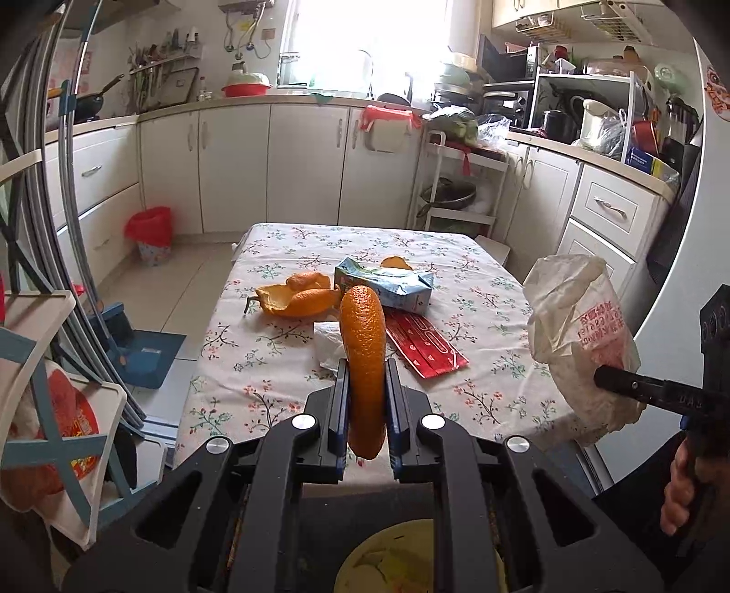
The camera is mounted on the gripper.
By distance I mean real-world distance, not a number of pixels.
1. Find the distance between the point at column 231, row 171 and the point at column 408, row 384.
1.344 m
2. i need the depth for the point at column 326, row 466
0.060 m
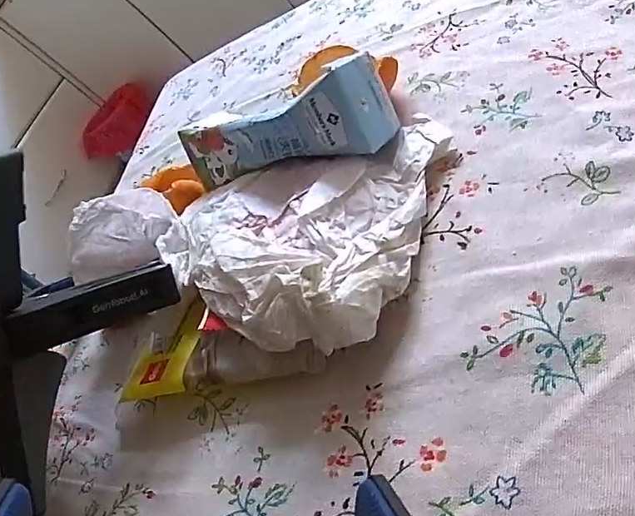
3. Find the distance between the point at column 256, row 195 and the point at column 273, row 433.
0.121 m
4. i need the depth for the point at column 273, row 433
0.197 m
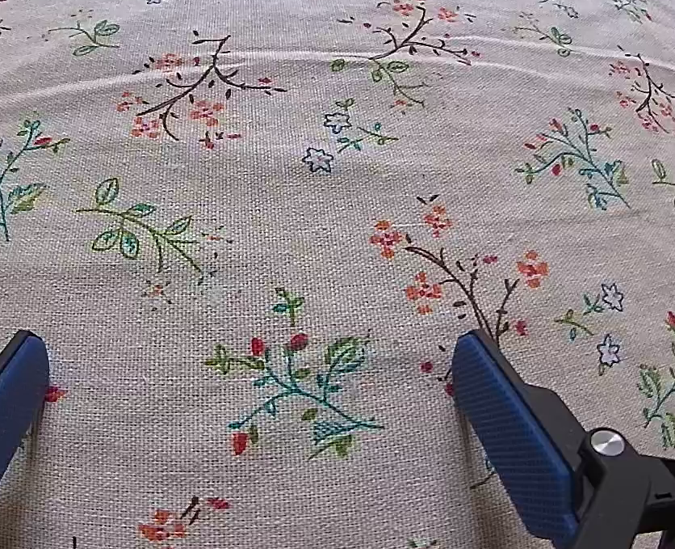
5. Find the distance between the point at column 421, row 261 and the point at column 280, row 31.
0.104 m
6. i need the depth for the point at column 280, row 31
0.171 m
